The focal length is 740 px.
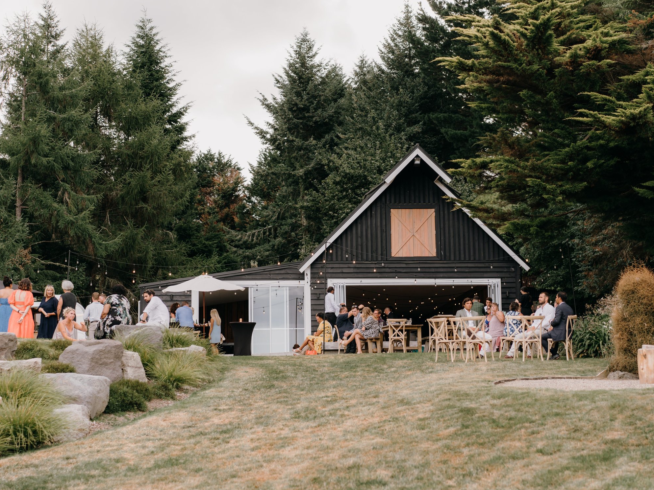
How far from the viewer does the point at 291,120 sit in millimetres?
36560

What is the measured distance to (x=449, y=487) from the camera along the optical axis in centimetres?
537

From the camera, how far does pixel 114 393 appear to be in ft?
31.8

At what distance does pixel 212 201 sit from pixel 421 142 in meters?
12.4

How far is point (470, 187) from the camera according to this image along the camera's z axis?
2883 cm

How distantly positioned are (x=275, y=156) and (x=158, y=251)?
25.6 ft

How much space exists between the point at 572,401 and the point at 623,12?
13.0m

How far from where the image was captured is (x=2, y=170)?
95.2ft

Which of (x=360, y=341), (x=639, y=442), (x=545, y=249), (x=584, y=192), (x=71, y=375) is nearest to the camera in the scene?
(x=639, y=442)

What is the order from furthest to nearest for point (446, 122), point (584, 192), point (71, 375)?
point (446, 122)
point (584, 192)
point (71, 375)

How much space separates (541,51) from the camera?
44.3ft

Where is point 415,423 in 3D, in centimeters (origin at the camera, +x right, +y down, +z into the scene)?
(89, 179, 748)

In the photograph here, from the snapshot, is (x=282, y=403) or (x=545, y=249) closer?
(x=282, y=403)

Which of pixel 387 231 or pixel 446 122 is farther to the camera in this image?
pixel 446 122

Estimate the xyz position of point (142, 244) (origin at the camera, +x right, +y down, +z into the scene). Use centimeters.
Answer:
(-801, -2, 3225)

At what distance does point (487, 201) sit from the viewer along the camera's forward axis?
1774 centimetres

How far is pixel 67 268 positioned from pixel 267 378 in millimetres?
20350

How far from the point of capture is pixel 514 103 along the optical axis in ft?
48.4

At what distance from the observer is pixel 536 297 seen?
25.3m

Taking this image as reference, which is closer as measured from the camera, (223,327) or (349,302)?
(349,302)

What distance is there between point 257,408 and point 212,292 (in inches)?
609

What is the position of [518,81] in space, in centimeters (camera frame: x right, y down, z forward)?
(362, -310, 1405)

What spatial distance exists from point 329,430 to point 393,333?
1052 cm
